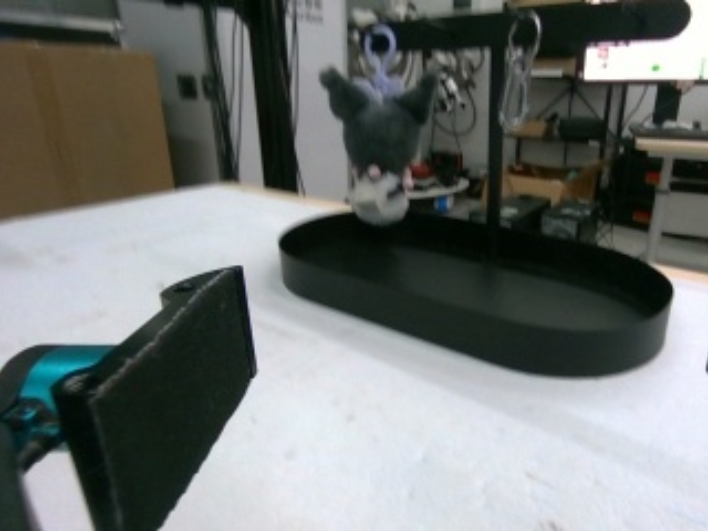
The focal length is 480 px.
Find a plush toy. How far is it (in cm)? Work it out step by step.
Position in the image: (381, 116)
Opposite edges: (373, 222), (378, 91)
Apparent span = √((378 - 373)² + (222 - 91)²) = 131 px
Physical span ≈ 10.7 cm
Depth = focal length · physical span / apparent span = 480 · 10.7 / 131 = 39.2 cm
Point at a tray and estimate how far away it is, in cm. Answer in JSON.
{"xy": [552, 306], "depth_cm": 34.4}
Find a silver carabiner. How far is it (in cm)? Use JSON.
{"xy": [518, 60], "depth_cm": 34.2}
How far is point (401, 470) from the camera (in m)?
0.198
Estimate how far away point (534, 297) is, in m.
0.356
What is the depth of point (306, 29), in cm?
203.0
